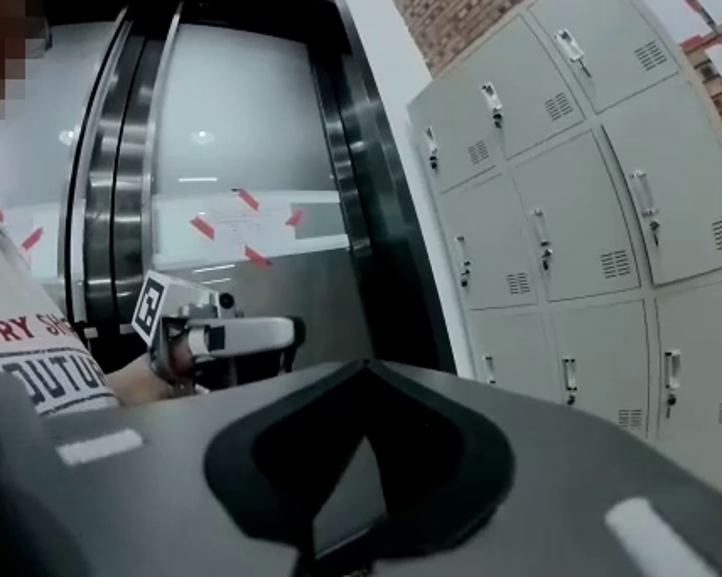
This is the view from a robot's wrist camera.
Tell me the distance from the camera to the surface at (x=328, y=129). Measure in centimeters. 99.4
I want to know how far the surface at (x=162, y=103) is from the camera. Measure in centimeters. 65.2
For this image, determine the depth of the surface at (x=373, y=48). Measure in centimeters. 94.3
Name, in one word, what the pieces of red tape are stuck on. Door
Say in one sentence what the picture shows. It shows a gripper's view of a person with a marker-tagged device in front of frosted glass doors, beside a wall of grey lockers.
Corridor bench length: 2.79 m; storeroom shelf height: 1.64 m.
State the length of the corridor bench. 2.79 m
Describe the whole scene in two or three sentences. A dark gripper fills the bottom of the view, facing a glass door with a metal frame and a paper notice held up by red tape. On the right is a bank of pale grey lockers with keys hanging from their locks. On the left, a person in a white shirt with lettering has a handheld device with a black-and-white square marker by their arm.
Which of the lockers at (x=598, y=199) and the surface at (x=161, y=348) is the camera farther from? lockers at (x=598, y=199)
